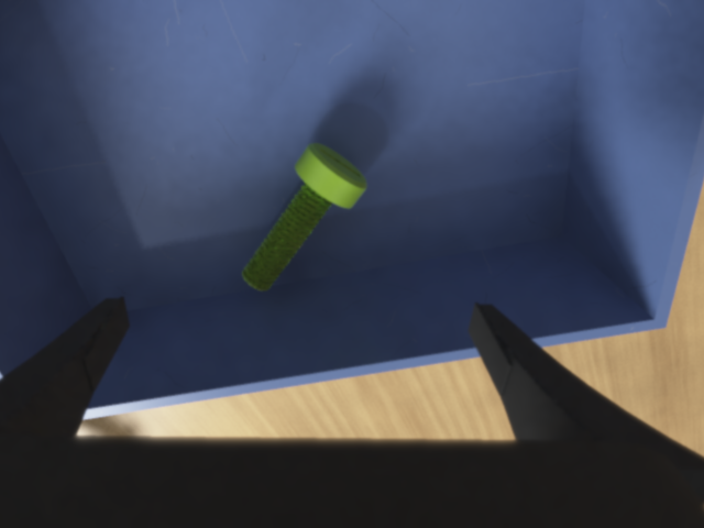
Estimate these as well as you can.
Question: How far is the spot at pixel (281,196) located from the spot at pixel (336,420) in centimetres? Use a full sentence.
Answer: The real-world distance between the spot at pixel (281,196) and the spot at pixel (336,420) is approximately 12.0 centimeters.

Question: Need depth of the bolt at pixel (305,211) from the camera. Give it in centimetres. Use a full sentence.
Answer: The estimated depth of the bolt at pixel (305,211) from the camera is 14.7 centimeters.

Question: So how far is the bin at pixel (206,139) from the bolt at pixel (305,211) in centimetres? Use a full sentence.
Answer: Taking depth into account, the bin at pixel (206,139) and the bolt at pixel (305,211) are 4.1 centimeters apart.

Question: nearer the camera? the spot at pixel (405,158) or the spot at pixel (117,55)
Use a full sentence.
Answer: Of the spot at pixel (117,55) and the spot at pixel (405,158), the one nearer the lens is the spot at pixel (117,55).

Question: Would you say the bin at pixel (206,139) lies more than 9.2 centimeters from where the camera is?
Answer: Yes.

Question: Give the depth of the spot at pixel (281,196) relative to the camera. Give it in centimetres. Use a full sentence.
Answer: The spot at pixel (281,196) lies at roughly 16.0 centimeters from the camera.

